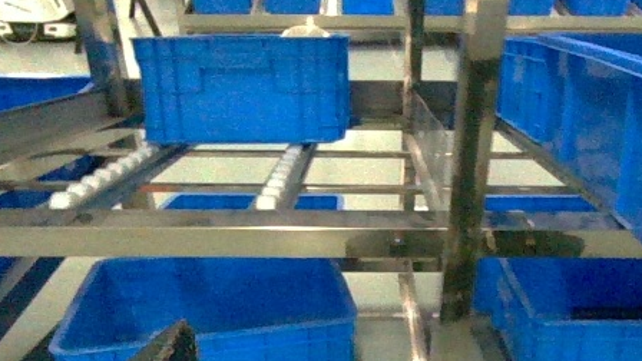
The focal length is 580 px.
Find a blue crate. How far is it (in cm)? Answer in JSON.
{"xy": [214, 89], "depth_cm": 87.0}
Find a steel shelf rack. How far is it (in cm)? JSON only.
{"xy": [0, 153], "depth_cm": 89.7}
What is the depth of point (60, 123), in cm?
102.7
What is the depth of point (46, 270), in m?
1.055
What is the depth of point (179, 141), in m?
0.899
